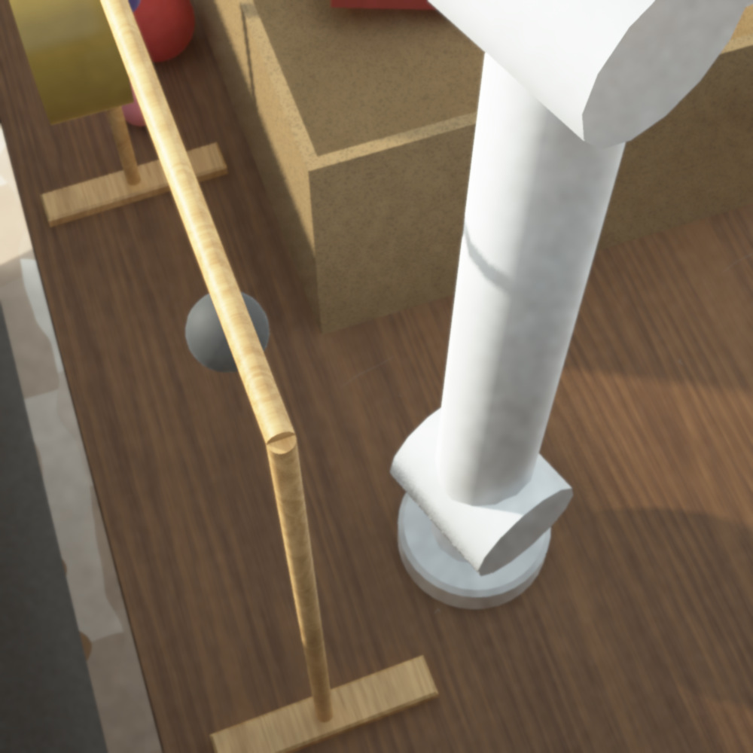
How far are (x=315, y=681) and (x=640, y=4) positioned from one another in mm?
511

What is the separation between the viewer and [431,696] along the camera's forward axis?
3.044 ft

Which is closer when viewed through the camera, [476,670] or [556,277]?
[556,277]

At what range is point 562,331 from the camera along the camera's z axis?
67.8 cm

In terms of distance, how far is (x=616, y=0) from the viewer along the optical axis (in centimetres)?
45.0

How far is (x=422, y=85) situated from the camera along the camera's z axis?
1.200m

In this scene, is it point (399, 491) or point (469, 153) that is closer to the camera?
point (469, 153)

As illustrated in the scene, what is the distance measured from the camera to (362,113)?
118.5 centimetres

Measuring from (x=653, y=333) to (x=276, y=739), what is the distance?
1.461 ft

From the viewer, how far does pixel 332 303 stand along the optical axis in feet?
3.422

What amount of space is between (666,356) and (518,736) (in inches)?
13.14

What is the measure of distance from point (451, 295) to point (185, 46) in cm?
34.8

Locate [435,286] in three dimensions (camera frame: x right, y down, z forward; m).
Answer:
(0.048, -0.074, 1.075)

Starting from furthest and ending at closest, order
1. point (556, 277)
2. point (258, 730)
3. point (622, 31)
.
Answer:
1. point (258, 730)
2. point (556, 277)
3. point (622, 31)

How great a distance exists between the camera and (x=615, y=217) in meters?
1.079

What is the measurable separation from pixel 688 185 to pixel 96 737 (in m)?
0.982

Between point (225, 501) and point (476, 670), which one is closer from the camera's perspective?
point (476, 670)

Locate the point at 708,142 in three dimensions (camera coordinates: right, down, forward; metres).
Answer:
(0.260, -0.183, 1.030)

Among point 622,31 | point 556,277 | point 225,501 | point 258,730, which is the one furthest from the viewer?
point 225,501

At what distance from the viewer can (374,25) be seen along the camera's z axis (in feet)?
4.049

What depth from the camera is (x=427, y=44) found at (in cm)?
122.3

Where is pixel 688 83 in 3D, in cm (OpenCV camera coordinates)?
(12.2, -11.5, 51.5)

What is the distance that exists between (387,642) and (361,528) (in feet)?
0.299
